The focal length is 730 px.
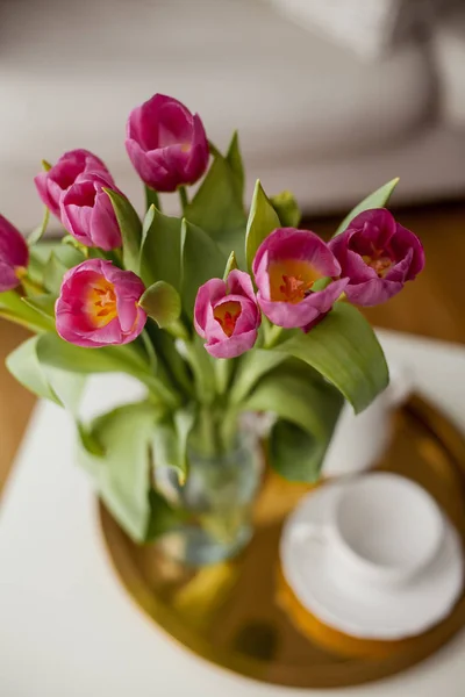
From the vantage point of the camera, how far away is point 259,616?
76 centimetres

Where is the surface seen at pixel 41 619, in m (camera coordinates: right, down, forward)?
(-0.20, 0.28, 0.76)

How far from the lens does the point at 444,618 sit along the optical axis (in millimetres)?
734

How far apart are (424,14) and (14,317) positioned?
1110mm

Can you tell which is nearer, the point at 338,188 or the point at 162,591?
the point at 162,591

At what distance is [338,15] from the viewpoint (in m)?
1.32

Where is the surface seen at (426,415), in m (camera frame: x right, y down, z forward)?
(0.24, 0.08, 0.92)

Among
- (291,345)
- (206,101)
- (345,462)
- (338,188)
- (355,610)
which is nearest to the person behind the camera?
(291,345)

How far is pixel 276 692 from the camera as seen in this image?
28.0 inches

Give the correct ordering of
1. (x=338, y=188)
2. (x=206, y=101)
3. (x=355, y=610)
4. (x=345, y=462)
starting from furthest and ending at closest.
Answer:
(x=338, y=188)
(x=206, y=101)
(x=345, y=462)
(x=355, y=610)

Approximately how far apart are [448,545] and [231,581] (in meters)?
0.23

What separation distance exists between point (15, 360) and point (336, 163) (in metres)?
1.05

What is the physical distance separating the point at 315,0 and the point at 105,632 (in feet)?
3.72

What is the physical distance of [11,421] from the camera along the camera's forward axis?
1340 mm

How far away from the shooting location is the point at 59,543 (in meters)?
0.81

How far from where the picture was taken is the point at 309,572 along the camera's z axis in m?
0.74

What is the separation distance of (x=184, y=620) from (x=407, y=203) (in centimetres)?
122

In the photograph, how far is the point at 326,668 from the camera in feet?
2.35

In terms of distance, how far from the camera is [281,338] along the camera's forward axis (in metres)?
0.51

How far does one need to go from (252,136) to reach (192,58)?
0.58 ft

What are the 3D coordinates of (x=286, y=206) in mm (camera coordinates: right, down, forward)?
(39, -104, 537)

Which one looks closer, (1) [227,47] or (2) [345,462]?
(2) [345,462]

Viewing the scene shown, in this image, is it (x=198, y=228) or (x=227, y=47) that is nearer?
(x=198, y=228)
